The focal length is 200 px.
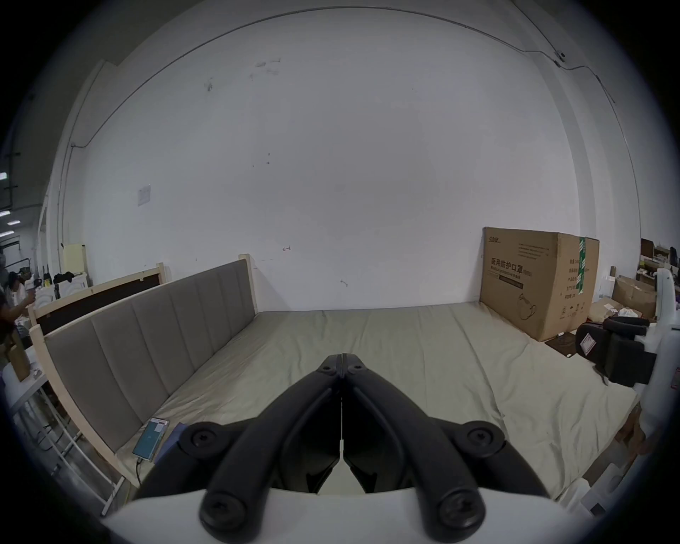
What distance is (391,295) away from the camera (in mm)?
1189

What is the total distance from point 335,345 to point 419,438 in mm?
812

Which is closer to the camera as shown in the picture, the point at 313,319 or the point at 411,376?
the point at 411,376

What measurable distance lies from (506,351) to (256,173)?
1586mm

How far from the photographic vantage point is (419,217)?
108.4 centimetres

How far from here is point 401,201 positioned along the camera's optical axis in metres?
1.072

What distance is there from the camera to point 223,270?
2.911 ft

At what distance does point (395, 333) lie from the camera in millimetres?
878

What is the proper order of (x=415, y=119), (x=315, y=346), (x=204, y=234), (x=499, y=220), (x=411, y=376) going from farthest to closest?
(x=204, y=234), (x=499, y=220), (x=415, y=119), (x=315, y=346), (x=411, y=376)

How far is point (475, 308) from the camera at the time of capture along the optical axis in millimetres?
1037

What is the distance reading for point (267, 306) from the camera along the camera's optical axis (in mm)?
1252

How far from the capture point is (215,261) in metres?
1.211

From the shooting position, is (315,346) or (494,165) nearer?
(315,346)

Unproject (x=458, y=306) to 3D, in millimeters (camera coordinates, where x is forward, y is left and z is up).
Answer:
(1105, -734, -211)

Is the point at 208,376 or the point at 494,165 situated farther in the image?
the point at 494,165

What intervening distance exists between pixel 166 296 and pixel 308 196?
880 mm

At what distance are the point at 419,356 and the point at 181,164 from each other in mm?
1925

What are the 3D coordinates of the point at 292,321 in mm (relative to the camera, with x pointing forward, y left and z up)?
(1076, 265, -269)

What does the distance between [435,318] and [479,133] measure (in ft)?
4.079

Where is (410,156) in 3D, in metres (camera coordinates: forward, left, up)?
(1.008, -0.411, 0.680)

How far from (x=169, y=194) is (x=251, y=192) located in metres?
0.797

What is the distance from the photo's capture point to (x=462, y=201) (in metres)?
1.041

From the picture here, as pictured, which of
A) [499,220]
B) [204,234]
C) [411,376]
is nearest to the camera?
[411,376]
